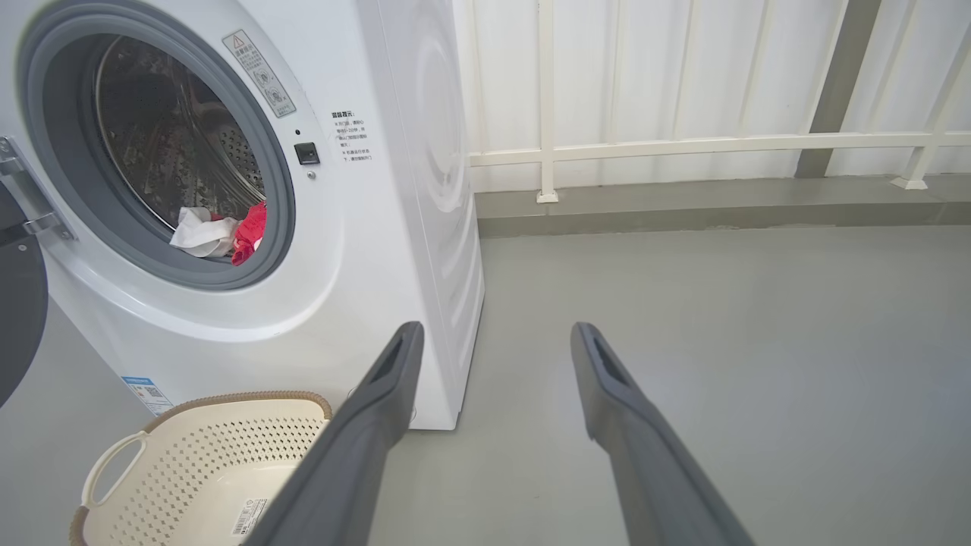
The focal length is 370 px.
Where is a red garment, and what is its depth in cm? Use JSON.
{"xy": [251, 228], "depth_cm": 49.3}
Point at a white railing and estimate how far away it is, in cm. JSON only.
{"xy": [551, 156], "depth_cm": 104.5}
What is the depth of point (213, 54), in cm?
32.9
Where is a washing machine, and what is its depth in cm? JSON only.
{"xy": [338, 130], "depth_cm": 33.3}
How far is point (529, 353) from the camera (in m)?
0.700
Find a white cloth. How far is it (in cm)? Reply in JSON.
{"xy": [203, 237], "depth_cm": 50.9}
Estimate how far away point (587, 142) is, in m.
1.064
